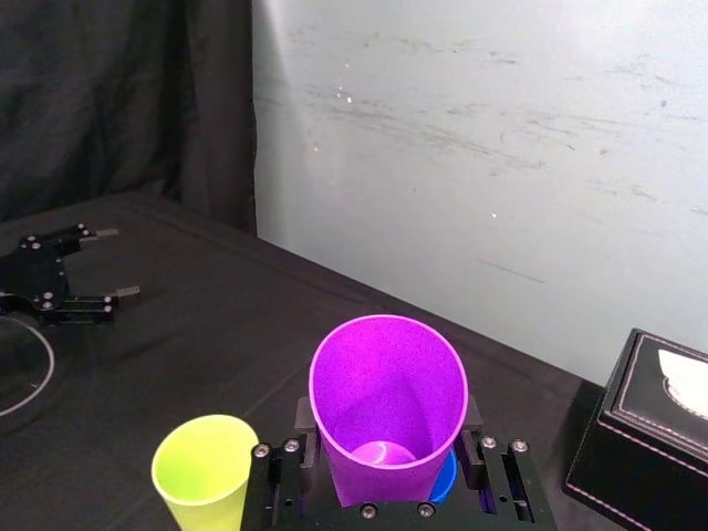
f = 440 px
* **camera range to point <352, 486> (cm):** 15.9
* **excess range of point <290, 92> relative to the black tissue box at pixel <635, 430> (cm):** 60.5
* **the black worktop at pixel <221, 332> distance to camera (cm):** 50.1
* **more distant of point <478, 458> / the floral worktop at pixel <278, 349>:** Can't see any floral worktop.
* **pixel of the yellow-green cup:** <205, 469>
